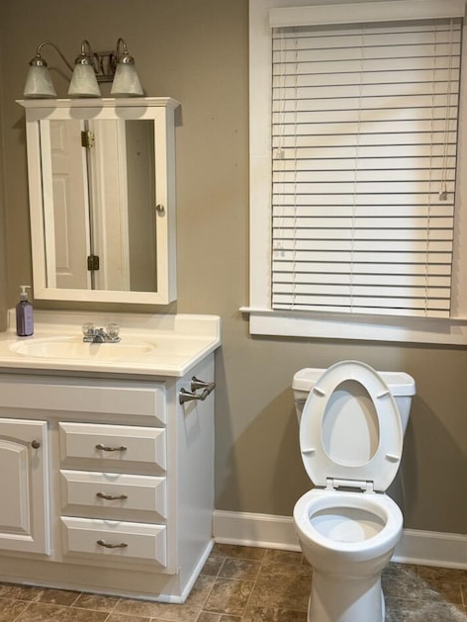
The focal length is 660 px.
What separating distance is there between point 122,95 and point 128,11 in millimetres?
358

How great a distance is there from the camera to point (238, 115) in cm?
262

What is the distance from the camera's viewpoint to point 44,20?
2.72 metres

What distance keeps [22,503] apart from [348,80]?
1.97m

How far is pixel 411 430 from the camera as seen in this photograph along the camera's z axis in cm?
261

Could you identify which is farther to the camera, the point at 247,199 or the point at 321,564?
the point at 247,199

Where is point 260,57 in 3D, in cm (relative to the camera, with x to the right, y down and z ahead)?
(11, -97, 255)

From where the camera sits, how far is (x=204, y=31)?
2600mm

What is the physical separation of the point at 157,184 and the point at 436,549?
6.03 ft

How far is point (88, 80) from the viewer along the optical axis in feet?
8.45

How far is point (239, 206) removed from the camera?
2665 millimetres

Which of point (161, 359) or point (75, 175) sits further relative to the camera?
point (75, 175)

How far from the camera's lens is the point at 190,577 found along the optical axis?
248cm

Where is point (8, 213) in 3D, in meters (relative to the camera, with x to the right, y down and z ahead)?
(-0.96, -0.42, 2.85)

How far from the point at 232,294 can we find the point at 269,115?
2.37 feet

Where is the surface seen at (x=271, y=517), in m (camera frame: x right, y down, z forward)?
(0.16, 0.87, 2.78)

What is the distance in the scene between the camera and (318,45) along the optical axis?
2499mm

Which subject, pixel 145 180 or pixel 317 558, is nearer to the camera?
pixel 317 558

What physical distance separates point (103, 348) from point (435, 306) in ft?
4.28

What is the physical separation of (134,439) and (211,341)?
58 centimetres

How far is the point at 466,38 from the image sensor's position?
7.78 feet
